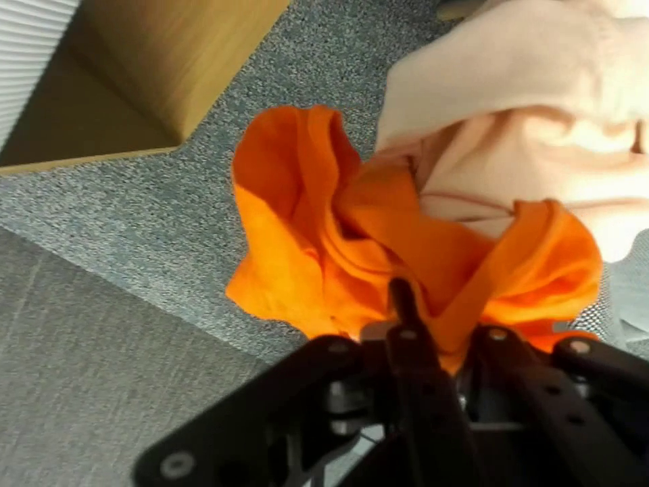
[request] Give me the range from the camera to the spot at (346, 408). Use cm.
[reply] 12 centimetres.
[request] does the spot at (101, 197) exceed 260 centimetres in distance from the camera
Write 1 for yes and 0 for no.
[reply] 0
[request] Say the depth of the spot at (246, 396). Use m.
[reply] 0.10 metres.
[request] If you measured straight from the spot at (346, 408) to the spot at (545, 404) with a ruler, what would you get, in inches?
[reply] 2 inches.
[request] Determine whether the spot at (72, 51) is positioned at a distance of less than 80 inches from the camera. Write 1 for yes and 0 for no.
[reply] 1
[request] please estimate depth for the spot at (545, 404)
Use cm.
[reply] 9 centimetres.
